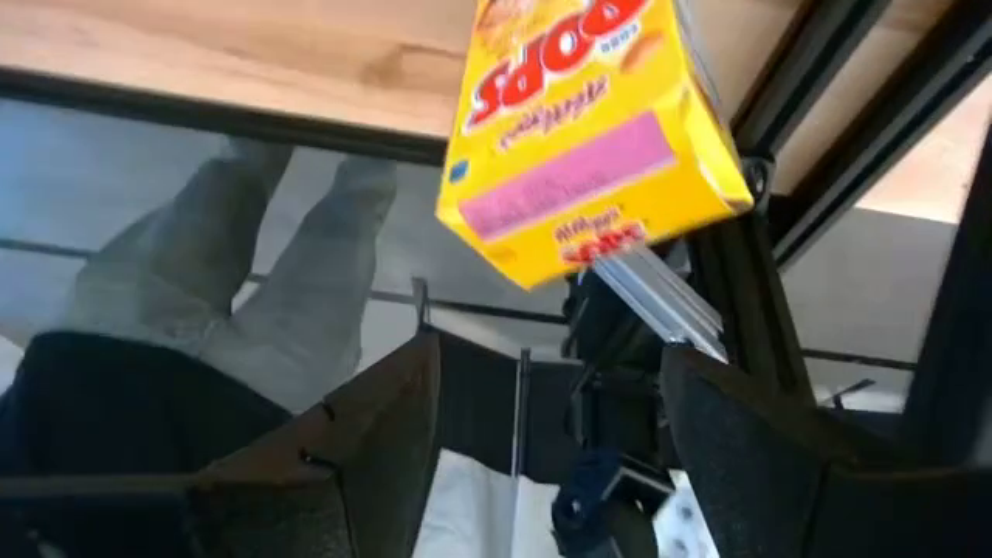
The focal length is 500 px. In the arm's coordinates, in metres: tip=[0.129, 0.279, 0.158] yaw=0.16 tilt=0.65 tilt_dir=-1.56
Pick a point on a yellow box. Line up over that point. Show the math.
Yellow box: at (582, 132)
Where the gripper would land: (564, 224)
Gap right in the image ≈ 0.001 m
Gap up in the image ≈ 0.021 m
Image right, in the arm's axes = (cos(yaw), sin(yaw)) = (cos(0.16), sin(0.16)) = (0.987, 0.159)
Image up, in the arm's axes = (-sin(yaw), cos(yaw)) = (-0.159, 0.987)
Move = gap right * image right + gap up * image up = 0.001 * (0.987, 0.159) + 0.021 * (-0.159, 0.987) = (-0.002, 0.021) m
Goal = tip + move = (0.129, 0.279) + (-0.002, 0.021) = (0.127, 0.300) m
Length of the move = sqrt((-0.002)^2 + 0.021^2) = 0.021 m
Lined up before the move (within 0.02 m)? 0.021 >= 0.02, so no
